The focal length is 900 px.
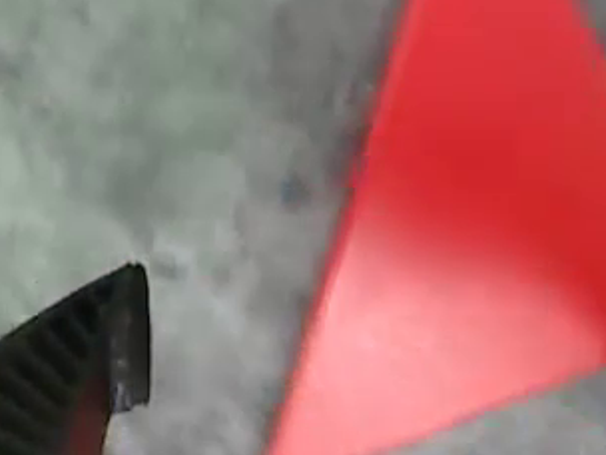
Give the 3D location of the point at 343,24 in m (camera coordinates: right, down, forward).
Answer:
(0.005, -0.026, 0.116)

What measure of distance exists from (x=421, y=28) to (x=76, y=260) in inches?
2.42

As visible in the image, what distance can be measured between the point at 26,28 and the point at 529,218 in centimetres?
7.1

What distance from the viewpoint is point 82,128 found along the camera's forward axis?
126 mm

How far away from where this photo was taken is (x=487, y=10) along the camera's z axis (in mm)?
108

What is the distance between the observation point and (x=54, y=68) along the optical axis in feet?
0.401

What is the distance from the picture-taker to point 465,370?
12.7 centimetres

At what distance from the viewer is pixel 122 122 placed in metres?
0.124

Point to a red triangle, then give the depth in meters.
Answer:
(497, 196), 0.117 meters

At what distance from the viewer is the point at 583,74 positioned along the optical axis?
4.35 inches

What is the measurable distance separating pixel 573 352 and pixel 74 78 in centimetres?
7.5

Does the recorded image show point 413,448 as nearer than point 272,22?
No

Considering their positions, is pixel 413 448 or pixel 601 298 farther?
pixel 413 448

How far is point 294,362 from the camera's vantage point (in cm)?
13.7

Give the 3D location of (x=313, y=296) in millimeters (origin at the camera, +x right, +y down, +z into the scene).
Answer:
(1, 10, 133)

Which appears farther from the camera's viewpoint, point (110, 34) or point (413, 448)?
point (413, 448)

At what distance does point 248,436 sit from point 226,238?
0.110 ft

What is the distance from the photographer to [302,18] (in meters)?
0.116
